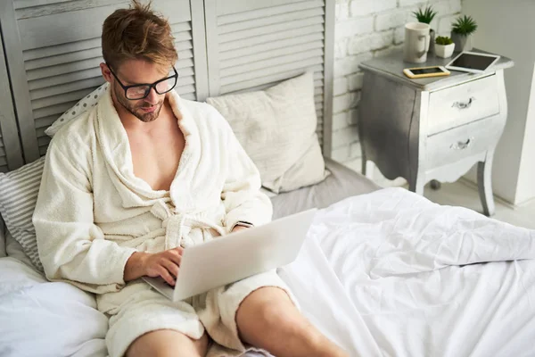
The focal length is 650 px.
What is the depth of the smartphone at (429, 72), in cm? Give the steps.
Opposite edges: (404, 74), (448, 70)
Actual size across the line of sight ≈ 16.1 cm
Apparent size = √((448 - 404)² + (74 - 70)²) = 44 px
Depth = focal length × actual size / apparent size = 650 × 16.1 / 44 = 237.8 cm
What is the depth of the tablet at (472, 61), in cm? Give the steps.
Opposite edges: (445, 67), (500, 56)
Actual size across the line of sight ≈ 21.1 cm
Apparent size = √((500 - 445)² + (67 - 56)²) = 56 px
Depth = focal length × actual size / apparent size = 650 × 21.1 / 56 = 244.9 cm
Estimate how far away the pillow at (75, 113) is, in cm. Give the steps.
Opposite edges: (44, 132), (107, 85)
Actual size across the line of sight ≈ 23.2 cm
Apparent size = √((107 - 44)² + (132 - 85)²) = 79 px
Depth = focal length × actual size / apparent size = 650 × 23.2 / 79 = 190.9 cm
